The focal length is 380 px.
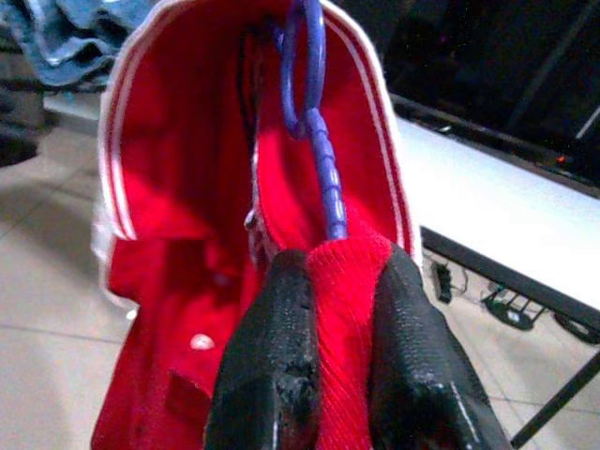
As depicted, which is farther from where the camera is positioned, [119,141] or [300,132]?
[119,141]

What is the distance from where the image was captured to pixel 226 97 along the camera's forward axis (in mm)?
172

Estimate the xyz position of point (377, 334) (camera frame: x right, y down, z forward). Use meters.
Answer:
(0.013, 0.019, 0.065)

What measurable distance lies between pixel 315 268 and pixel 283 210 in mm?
49

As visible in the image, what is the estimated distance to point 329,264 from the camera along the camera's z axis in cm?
7.2

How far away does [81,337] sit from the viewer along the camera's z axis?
96.9 cm

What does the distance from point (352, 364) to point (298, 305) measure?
0.013m

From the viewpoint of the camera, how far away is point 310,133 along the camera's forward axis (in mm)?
106

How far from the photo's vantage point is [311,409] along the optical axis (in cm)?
5.7

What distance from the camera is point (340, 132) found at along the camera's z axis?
0.390 ft

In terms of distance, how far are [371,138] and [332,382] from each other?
0.248ft

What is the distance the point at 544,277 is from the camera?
0.362 meters

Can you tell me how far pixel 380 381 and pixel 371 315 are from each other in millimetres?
12

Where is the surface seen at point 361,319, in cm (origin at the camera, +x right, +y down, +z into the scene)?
(1.1, 1.7, 6.8)

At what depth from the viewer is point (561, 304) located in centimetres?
33.1

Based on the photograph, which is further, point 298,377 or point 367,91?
point 367,91
